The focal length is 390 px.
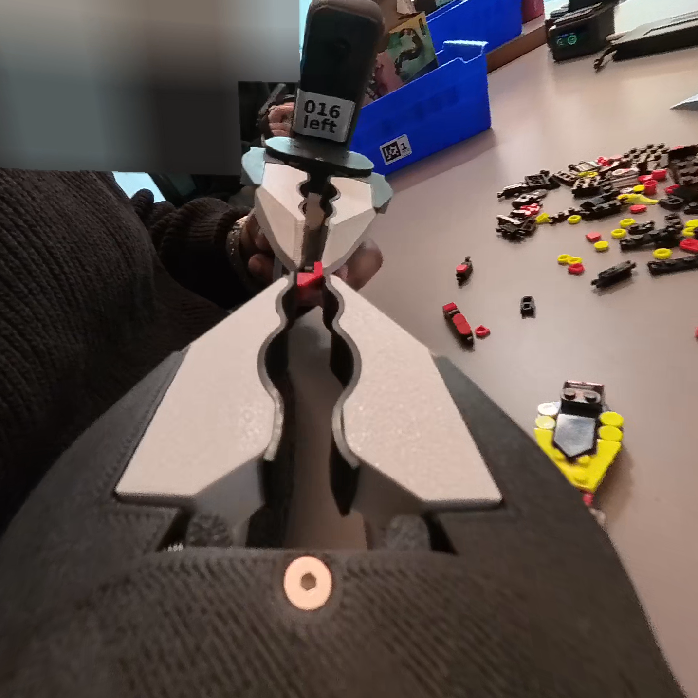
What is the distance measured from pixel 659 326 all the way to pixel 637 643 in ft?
0.727

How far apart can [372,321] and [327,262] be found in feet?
0.201

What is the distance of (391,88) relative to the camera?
1.924 feet

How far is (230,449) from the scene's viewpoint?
72mm

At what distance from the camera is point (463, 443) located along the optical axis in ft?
0.254

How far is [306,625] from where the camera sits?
0.049 m

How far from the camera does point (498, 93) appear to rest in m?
0.647

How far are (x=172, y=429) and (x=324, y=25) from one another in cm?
24.0

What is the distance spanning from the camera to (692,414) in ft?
0.630

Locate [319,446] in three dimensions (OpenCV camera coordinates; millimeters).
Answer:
(-22, 60, 258)

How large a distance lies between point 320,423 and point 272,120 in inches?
32.69

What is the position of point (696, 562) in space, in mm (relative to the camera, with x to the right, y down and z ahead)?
(119, 72, 158)

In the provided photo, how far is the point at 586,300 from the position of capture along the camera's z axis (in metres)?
0.261

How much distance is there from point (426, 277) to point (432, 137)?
311 mm

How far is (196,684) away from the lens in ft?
0.145

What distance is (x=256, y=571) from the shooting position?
0.174ft

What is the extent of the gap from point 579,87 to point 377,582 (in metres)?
0.667

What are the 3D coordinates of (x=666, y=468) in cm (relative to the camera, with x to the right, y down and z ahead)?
(12.8, 4.7, 18.1)
